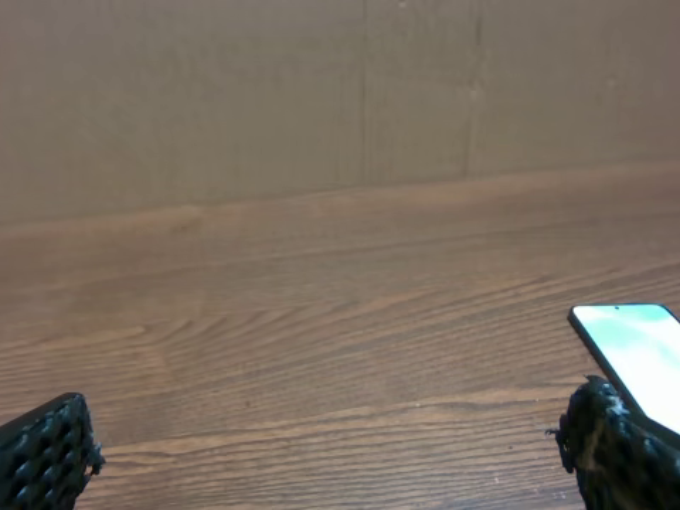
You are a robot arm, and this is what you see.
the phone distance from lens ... 303 mm
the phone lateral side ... right
